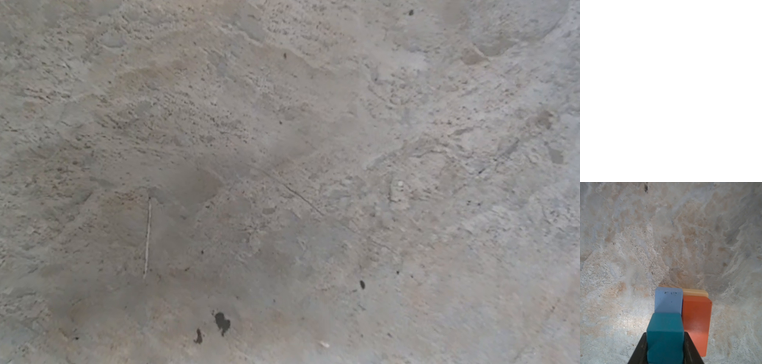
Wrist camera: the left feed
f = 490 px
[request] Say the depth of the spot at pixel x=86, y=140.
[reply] 15.1cm
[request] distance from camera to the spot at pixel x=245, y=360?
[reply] 16.2cm
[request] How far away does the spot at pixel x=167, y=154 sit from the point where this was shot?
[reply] 15.8cm
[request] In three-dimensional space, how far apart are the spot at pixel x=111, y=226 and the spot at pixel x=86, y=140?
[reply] 2.7cm
